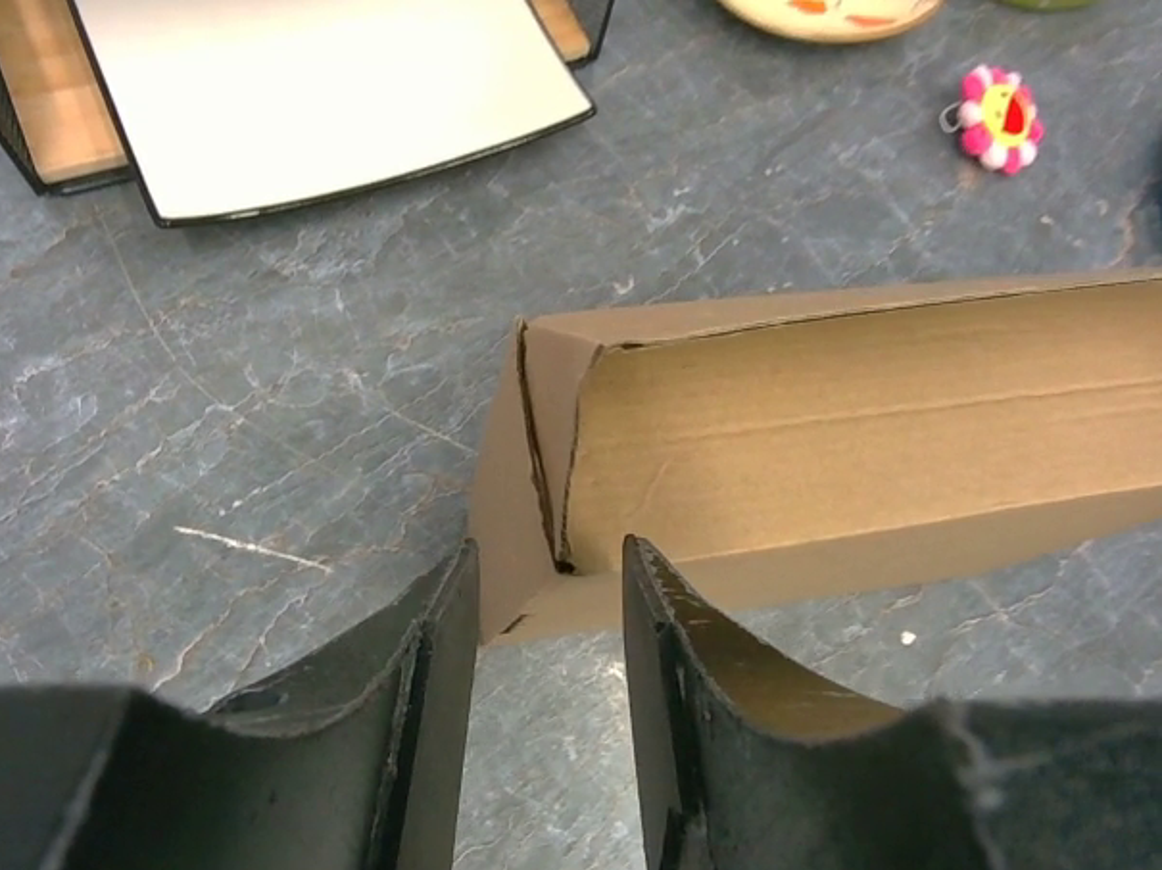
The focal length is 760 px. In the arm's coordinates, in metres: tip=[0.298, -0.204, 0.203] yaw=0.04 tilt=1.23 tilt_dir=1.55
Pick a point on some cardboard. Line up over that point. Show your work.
Cardboard: at (826, 442)
Going straight down, the gripper lands at: (482, 652)
Gap right in the picture: about 0.075 m
Gap up in the picture: about 0.036 m
Picture right, in the arm's axes = (cos(yaw), sin(yaw)) = (cos(0.04), sin(0.04)) = (0.999, 0.040)
Picture up, in the arm's axes = (-sin(yaw), cos(yaw)) = (-0.040, 0.999)
Move = gap right * picture right + gap up * picture up = 0.075 * (0.999, 0.040) + 0.036 * (-0.040, 0.999) = (0.073, 0.039) m
Goal = tip + move = (0.298, -0.204) + (0.073, 0.039) = (0.371, -0.165) m
Distance to move = sqrt(0.073^2 + 0.039^2) = 0.083 m
Lined up already (within 0.02 m)? 0.083 >= 0.02, so no
